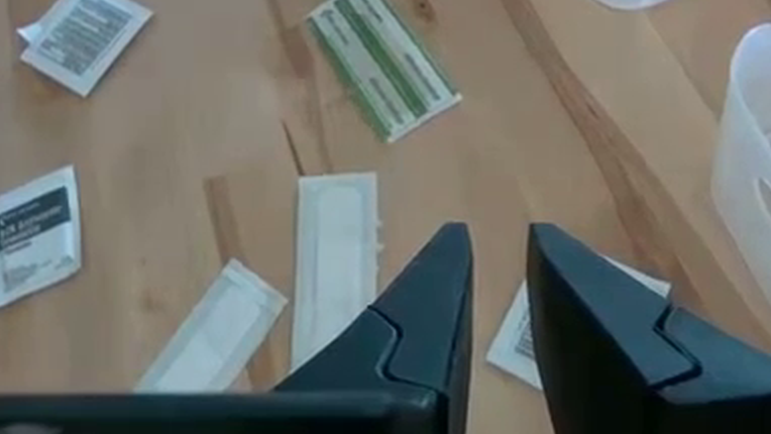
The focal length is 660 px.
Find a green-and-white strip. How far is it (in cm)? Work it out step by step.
Pixel: (392, 73)
Edges: (345, 83), (415, 36)
Apparent size = sqrt((415 - 345)^2 + (83 - 36)^2) = 84 px
Actual size ≈ 4.1 cm
Depth = focal length * actual size / apparent size = 660 * 4.1 / 84 = 32.2 cm
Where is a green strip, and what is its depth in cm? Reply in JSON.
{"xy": [360, 27], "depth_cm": 32.5}
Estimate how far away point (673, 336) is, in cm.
6.9
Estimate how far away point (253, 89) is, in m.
0.319
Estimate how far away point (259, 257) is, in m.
0.281
